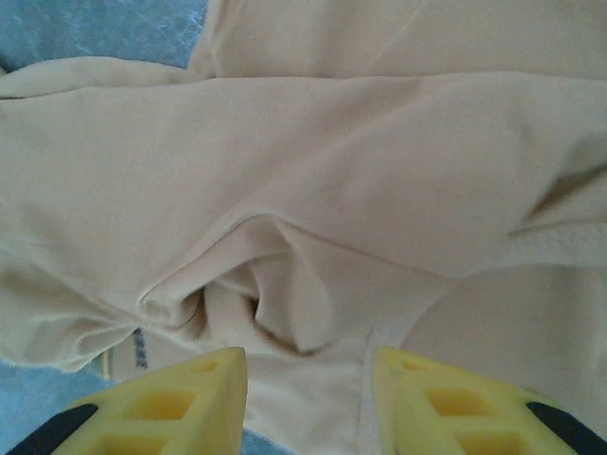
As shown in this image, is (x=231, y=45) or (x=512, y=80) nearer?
(x=512, y=80)

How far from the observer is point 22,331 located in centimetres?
19.8

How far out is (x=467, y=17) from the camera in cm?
11.4

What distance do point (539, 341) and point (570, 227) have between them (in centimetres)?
4.3

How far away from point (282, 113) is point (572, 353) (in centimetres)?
13.7

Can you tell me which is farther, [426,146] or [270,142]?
[270,142]

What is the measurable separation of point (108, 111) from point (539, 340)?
0.685 ft

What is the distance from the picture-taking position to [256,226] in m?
0.123

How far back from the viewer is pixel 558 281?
0.124m

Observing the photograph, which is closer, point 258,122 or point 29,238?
point 258,122

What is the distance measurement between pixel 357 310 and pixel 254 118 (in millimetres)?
85

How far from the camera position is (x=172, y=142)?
6.55 inches

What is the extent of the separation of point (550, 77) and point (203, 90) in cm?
12.5

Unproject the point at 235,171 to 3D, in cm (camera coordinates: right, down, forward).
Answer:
(-2.8, -2.3, 15.4)

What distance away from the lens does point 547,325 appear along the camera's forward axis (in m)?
0.129

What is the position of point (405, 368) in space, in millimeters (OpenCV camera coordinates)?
(21, 30, 78)

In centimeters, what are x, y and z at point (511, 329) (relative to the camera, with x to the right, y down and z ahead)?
(7.6, 3.7, 13.5)

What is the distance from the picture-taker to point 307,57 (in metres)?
0.137

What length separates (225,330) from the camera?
0.140 m

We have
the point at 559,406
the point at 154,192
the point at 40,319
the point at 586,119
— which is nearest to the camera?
the point at 586,119

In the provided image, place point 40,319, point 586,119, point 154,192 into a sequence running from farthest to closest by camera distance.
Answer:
1. point 40,319
2. point 154,192
3. point 586,119

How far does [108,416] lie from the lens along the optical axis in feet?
0.201

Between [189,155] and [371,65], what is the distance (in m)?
0.085
